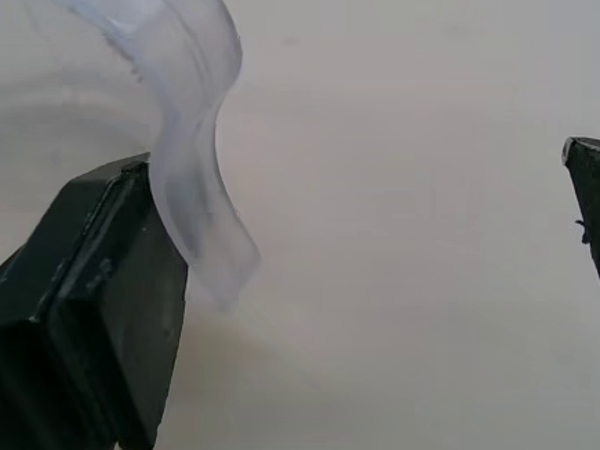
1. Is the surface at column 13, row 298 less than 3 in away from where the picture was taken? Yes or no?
yes
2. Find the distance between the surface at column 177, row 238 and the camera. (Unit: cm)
~8.1 cm
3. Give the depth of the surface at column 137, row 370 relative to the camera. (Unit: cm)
~6.8 cm
